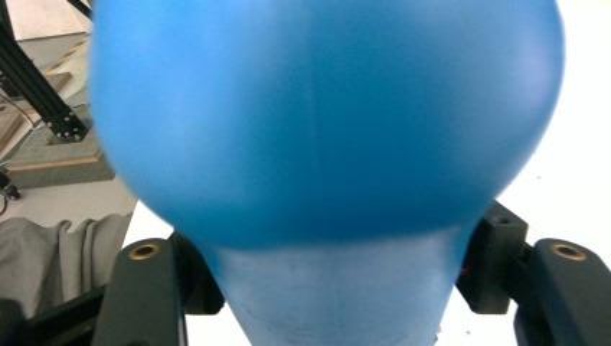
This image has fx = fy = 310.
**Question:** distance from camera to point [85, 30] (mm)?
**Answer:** 2486

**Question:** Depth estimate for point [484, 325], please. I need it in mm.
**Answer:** 153

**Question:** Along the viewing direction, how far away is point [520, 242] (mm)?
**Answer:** 70

